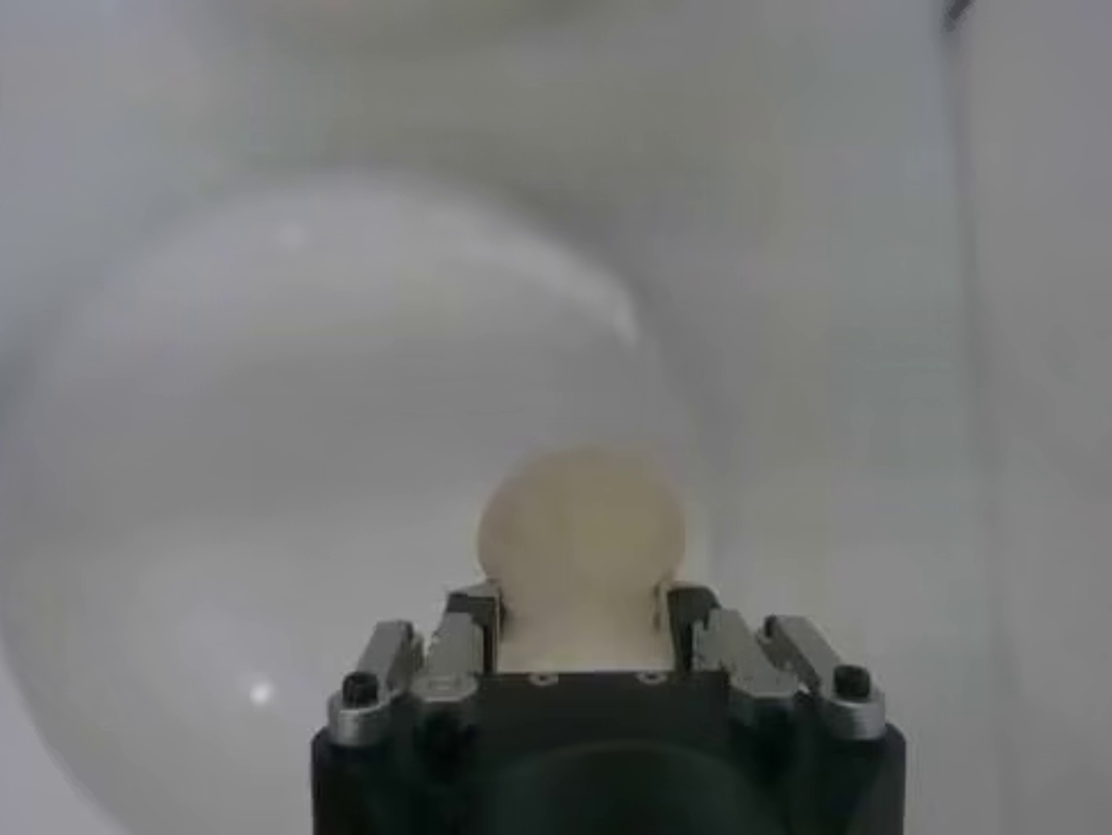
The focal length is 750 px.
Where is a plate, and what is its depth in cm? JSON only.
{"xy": [221, 457], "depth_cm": 33.2}
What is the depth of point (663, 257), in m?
0.391
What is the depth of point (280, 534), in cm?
33.9
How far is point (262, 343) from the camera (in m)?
0.336
